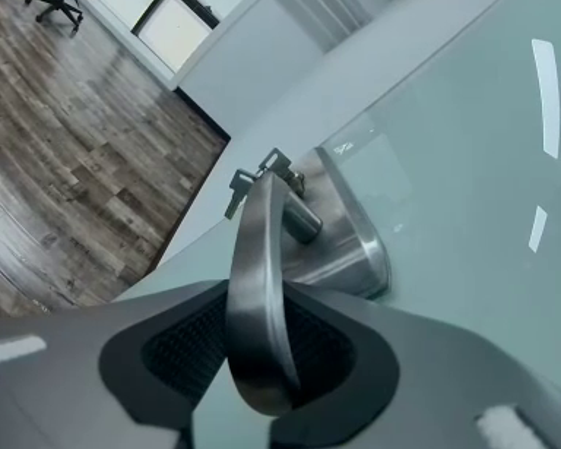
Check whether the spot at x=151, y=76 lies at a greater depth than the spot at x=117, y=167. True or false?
True.

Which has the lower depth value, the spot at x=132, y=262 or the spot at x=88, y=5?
spot at x=132, y=262

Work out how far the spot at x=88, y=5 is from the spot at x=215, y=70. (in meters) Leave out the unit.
1.9

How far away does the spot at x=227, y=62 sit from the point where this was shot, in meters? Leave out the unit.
1.8

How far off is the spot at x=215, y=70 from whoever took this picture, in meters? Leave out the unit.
1.9

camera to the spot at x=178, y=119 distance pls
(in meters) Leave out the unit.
1.8

